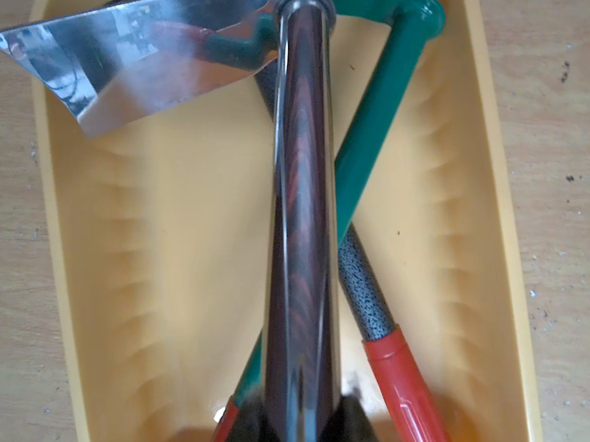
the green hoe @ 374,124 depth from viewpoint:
18.3 centimetres
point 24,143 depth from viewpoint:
26.6 centimetres
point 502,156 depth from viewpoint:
17.3 centimetres
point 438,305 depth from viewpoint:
24.3 centimetres
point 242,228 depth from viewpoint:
24.9 centimetres
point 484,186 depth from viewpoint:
18.6 centimetres
